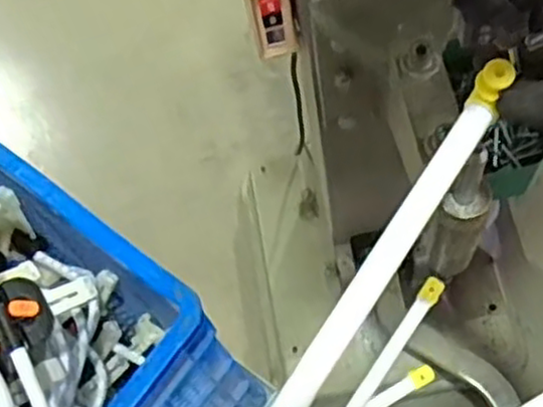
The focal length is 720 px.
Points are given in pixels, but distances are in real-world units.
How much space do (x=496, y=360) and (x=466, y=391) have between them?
8.9 centimetres

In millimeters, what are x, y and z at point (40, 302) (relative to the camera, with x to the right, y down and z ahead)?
(-259, 113, 838)

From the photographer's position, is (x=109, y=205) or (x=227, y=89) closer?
(x=109, y=205)

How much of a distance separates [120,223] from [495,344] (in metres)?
0.802

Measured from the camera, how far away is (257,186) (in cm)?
149.9

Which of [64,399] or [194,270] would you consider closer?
[64,399]

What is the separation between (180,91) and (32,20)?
458 mm

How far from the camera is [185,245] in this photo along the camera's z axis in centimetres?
154.4

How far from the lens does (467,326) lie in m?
1.289

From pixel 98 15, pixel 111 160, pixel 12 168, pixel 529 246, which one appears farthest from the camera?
pixel 98 15

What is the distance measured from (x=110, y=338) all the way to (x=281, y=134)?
2.072ft

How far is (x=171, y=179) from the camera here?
161.6 cm

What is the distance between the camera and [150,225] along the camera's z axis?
1.562 metres

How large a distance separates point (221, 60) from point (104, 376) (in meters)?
0.879

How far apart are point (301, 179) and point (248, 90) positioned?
1.189 ft

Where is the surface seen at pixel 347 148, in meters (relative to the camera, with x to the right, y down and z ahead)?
(0.093, -0.067, 0.882)

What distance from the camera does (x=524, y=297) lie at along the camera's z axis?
1.381 meters

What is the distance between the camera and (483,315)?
4.271 ft

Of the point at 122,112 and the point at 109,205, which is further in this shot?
the point at 122,112

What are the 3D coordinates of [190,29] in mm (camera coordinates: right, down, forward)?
(-200, -436, 1864)

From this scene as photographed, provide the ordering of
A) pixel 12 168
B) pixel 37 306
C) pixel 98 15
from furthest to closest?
1. pixel 98 15
2. pixel 12 168
3. pixel 37 306

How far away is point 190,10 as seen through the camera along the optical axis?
1.894 metres

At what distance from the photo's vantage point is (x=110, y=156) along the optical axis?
1657 mm
